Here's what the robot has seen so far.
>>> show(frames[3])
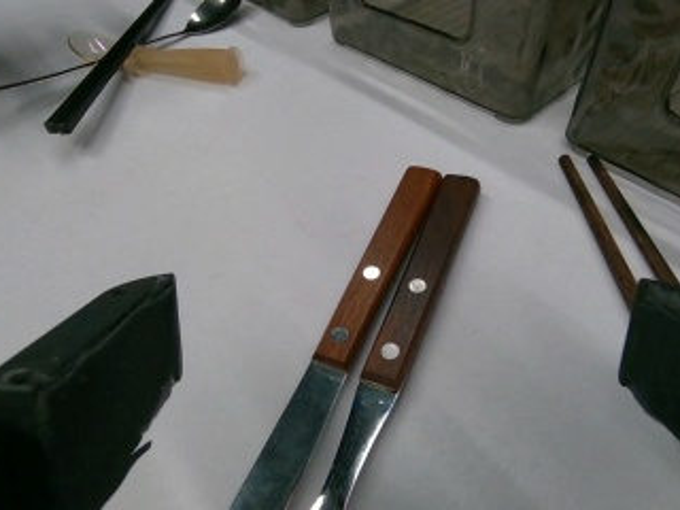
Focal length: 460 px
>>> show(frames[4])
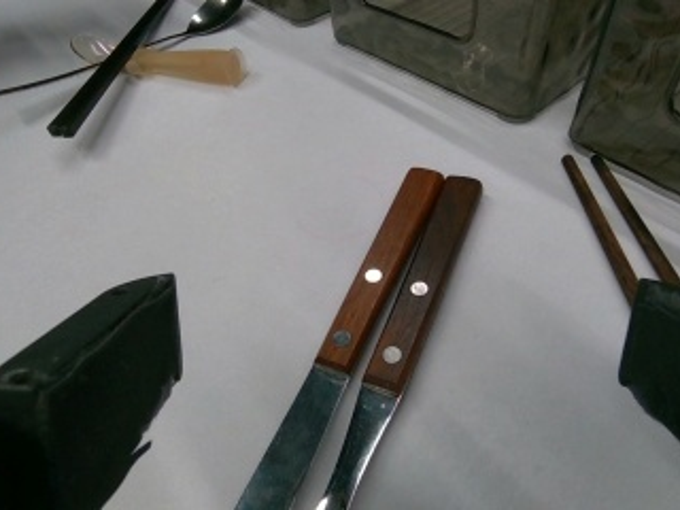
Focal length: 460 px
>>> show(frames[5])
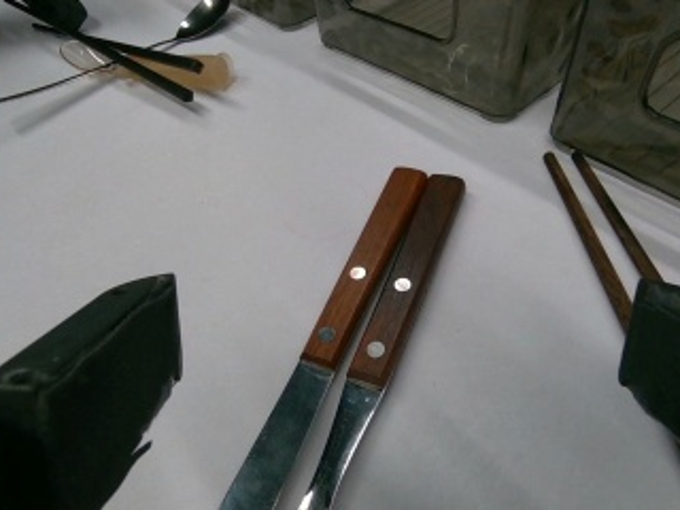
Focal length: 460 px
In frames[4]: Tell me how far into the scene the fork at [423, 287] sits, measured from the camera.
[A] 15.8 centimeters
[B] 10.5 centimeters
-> [A] 15.8 centimeters
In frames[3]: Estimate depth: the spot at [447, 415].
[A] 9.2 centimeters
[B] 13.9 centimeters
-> [B] 13.9 centimeters
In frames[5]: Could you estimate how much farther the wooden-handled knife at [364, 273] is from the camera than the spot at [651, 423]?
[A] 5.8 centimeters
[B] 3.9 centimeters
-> [B] 3.9 centimeters
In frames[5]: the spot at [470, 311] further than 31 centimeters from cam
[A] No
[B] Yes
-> [A] No
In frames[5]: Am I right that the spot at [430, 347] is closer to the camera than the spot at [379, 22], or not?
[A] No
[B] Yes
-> [B] Yes
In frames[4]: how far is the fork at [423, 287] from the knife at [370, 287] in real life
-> 1.8 centimeters
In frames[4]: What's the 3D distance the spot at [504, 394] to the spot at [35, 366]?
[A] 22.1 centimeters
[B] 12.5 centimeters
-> [B] 12.5 centimeters
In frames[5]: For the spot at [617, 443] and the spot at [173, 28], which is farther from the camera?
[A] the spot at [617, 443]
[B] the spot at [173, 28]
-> [B] the spot at [173, 28]
